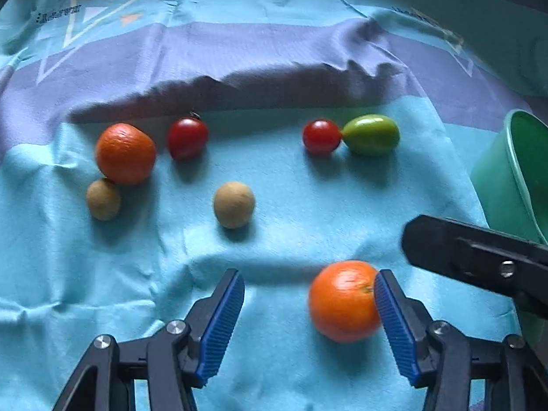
For grasp planning: is the width of the green fruit at [372, 134] less than 1 cm? True or false?
False.
In terms of the image's left and right, which way does the green bowl at [537, 190] go to reach the large orange at [340, 301]?
Left.
Left or right: which way does the pale oval fruit at [235, 202] travel to reach the large orange at [340, 301] in this shot?
Right.
Fingers open to 4 cm. Is the pale oval fruit at [235, 202] narrow enough for them? True or false?
True.
In the image, to move the large orange at [340, 301] to the green bowl at [537, 190], is the direction down or up?
Up.
